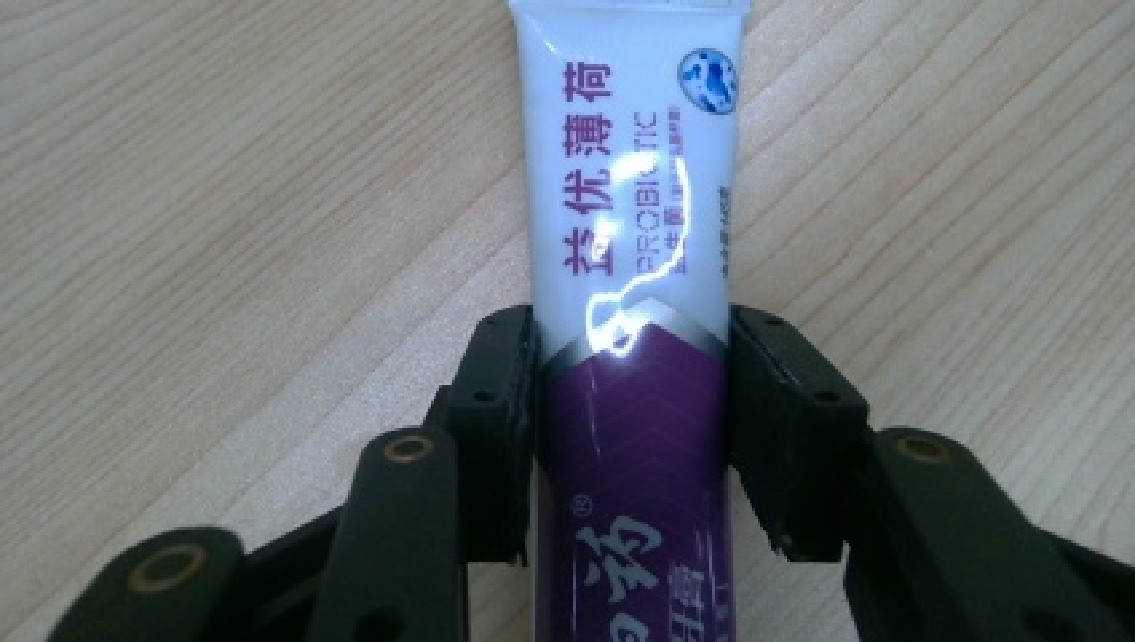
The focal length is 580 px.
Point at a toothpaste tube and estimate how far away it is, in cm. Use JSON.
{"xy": [627, 60], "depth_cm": 9.0}
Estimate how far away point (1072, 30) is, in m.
0.12
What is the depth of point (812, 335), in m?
0.11
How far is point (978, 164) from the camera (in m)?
0.11
